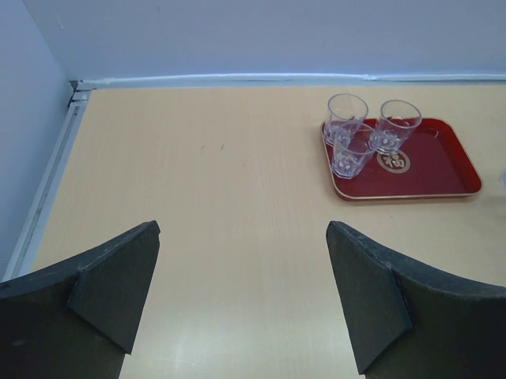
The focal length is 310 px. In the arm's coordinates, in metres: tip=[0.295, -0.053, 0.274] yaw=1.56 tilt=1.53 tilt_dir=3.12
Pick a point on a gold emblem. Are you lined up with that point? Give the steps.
Gold emblem: pixel (396, 162)
Going straight down, the gripper lands at: (243, 341)
Offset right in the image: about 0.251 m
Offset up in the image: about 0.271 m
Image right, in the arm's axes = (cos(yaw), sin(yaw)) = (cos(1.56), sin(1.56)) = (0.011, 1.000)
Image up, in the arm's axes = (-sin(yaw), cos(yaw)) = (-1.000, 0.011)
Move = offset right * image right + offset up * image up = 0.251 * (0.011, 1.000) + 0.271 * (-1.000, 0.011) = (-0.268, 0.254) m
Goal = tip + move = (0.295, -0.053) + (-0.268, 0.254) = (0.027, 0.201) m
Distance to move = sqrt((-0.268)^2 + 0.254^2) = 0.369 m
Lined up (within 0.02 m)? 0.369 >= 0.02, so no
